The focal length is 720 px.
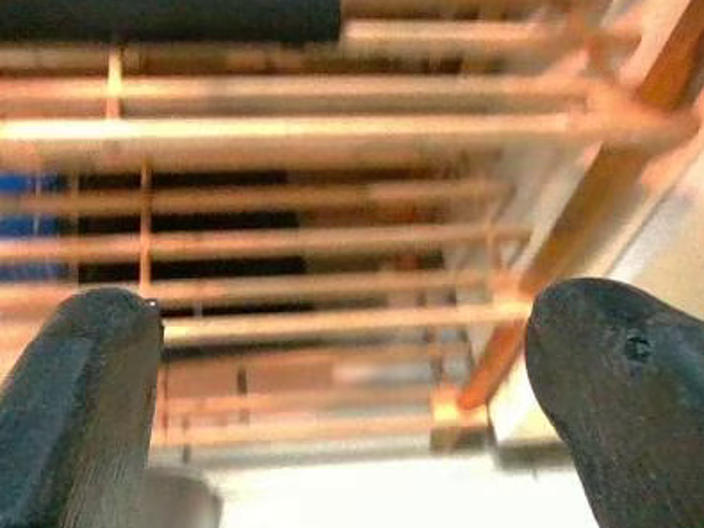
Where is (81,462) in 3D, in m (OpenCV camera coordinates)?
(-0.024, 0.018, 0.062)

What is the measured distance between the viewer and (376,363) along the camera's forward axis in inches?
31.04

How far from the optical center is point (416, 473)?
76.6cm

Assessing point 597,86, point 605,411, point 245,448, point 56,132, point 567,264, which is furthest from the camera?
point 245,448

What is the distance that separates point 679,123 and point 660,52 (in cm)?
3.9

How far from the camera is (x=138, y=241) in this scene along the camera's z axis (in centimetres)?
53.2

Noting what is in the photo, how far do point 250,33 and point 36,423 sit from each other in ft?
1.094

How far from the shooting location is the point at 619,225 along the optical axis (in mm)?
467

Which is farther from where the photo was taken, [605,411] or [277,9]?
[277,9]

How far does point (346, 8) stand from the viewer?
0.427 metres

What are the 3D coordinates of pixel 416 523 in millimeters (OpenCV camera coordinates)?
(65, 264, 734)

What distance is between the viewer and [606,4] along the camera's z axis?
457mm

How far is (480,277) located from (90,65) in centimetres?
34.9

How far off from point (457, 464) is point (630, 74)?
0.482 meters

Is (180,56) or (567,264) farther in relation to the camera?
(567,264)

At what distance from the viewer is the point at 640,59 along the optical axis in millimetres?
419

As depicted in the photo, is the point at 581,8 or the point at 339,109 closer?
the point at 339,109

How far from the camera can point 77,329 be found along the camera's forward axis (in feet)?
0.251

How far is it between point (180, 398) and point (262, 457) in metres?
0.107

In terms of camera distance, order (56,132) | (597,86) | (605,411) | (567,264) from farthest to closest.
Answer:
(567,264) → (597,86) → (56,132) → (605,411)

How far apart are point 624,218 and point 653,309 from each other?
15.89 inches

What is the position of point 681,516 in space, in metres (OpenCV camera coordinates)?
(0.032, 0.024, 0.071)

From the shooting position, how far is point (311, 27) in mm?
373
